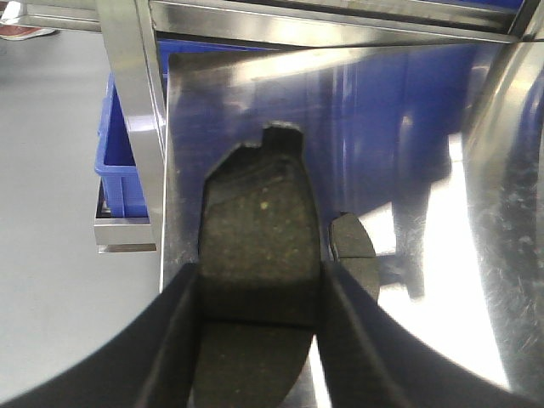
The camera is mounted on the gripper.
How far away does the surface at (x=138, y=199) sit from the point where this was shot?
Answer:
0.932 m
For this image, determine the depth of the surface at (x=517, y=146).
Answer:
0.475 m
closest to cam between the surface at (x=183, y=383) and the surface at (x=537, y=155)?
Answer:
the surface at (x=183, y=383)
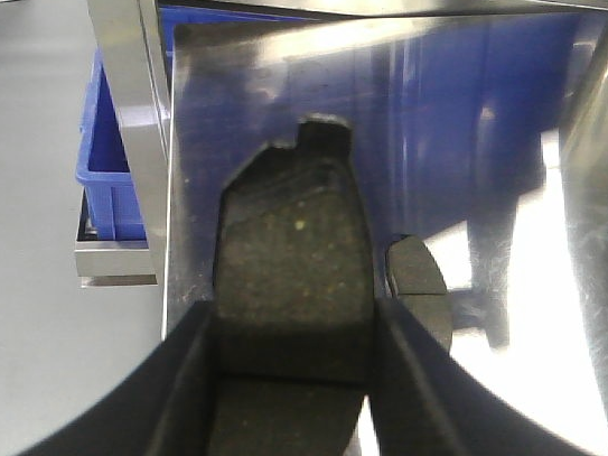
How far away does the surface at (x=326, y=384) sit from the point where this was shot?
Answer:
0.115 m
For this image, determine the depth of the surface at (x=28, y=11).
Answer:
2.129 m
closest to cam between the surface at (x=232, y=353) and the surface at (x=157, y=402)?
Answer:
the surface at (x=157, y=402)
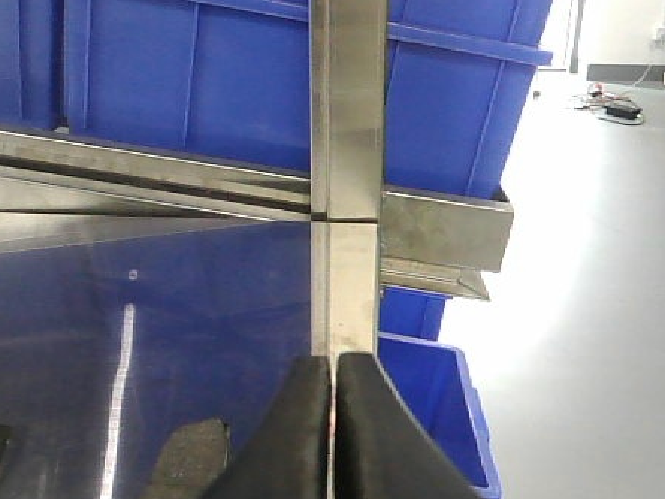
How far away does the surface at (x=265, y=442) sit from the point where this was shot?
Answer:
0.089 m
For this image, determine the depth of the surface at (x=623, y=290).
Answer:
2.599 m
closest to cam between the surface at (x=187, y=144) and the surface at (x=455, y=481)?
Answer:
the surface at (x=455, y=481)
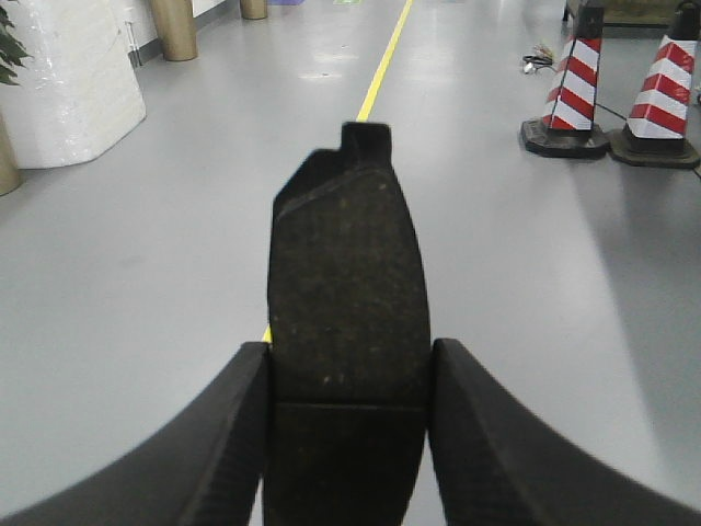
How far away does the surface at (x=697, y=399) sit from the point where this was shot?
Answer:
1.414 m
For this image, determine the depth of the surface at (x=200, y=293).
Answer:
1.595 m
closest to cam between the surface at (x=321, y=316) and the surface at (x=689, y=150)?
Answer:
the surface at (x=321, y=316)
